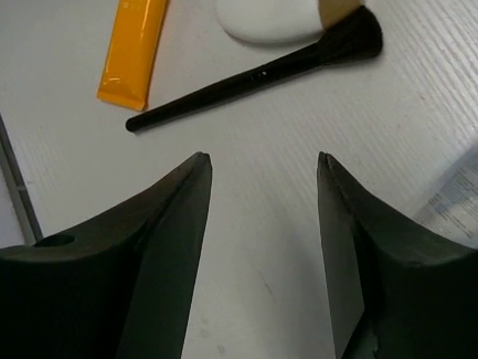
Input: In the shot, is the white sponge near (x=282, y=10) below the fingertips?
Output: Nope.
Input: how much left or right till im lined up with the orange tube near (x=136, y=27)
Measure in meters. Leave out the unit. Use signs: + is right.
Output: -0.100
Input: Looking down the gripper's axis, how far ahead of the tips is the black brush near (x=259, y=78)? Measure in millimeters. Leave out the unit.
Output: 113
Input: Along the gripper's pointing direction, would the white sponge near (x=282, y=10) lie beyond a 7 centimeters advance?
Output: Yep.
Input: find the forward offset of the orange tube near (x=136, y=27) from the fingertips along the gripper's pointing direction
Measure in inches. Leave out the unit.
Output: 6.5
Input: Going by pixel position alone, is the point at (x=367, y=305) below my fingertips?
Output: Yep.
